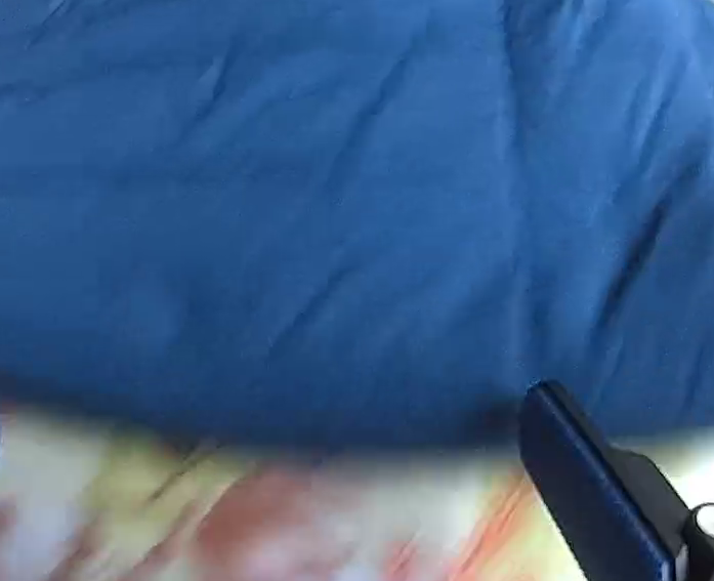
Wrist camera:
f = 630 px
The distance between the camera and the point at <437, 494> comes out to 16 cm.
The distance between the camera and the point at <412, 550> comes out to 15 cm.
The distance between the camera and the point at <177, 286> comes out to 19 cm.
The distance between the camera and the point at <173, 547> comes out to 16 cm.
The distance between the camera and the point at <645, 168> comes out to 18 cm.
